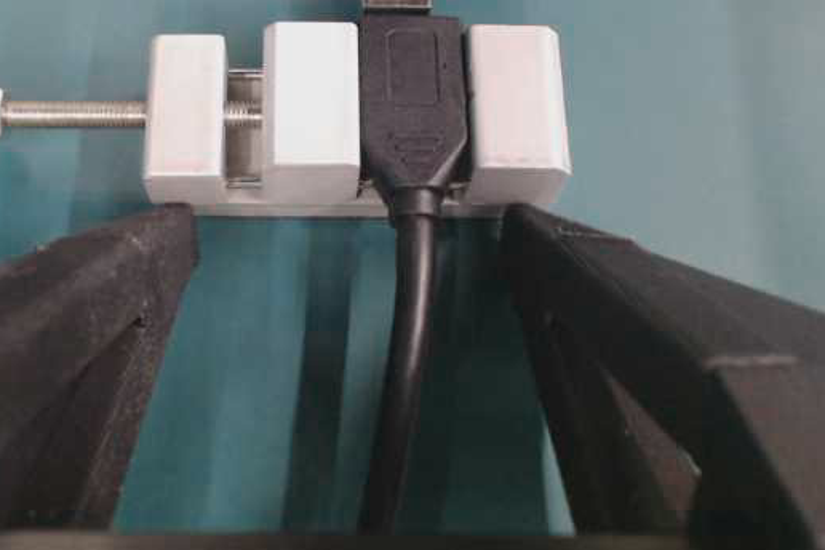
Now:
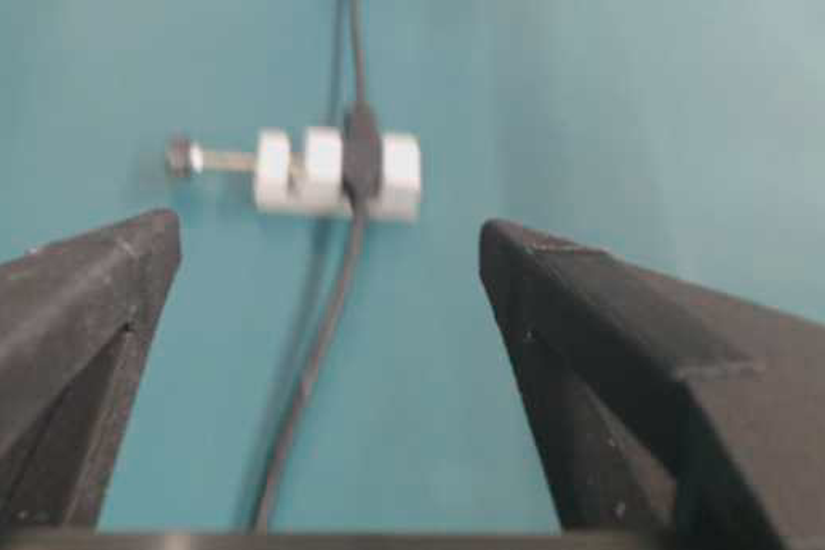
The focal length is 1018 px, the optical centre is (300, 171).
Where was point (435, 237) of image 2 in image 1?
hidden
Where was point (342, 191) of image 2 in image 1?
[364, 179]
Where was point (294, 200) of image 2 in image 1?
[247, 194]
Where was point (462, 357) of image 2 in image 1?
out of view
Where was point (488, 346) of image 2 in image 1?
out of view
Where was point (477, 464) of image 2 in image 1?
out of view
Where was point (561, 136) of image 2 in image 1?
out of view
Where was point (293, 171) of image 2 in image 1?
[238, 131]
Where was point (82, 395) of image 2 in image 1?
on the gripper
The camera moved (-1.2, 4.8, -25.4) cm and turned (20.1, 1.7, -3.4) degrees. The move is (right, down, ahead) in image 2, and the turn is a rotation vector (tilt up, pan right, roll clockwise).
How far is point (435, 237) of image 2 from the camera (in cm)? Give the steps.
In image 1: hidden, so can't triangulate
Depth by eye ~ 41.0 cm
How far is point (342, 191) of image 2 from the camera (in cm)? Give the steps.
In image 1: (364, 179)
Lens distortion: small
With the camera's turn undone = (364, 179) rotated by (-20.1, -1.7, 3.4) degrees = (325, 555)
Shift in y = 555 - 191 = 364 px
Pixels from centre = 555 - 171 = 384 px
Depth = (focal length * move down - pixels from centre * move ahead) / shift = (1018 * 4.8 - 384 * (-25.4)) / 364 = (4886.4 - (-9753.6)) / 364 = 14640 / 364 = 40.2 cm
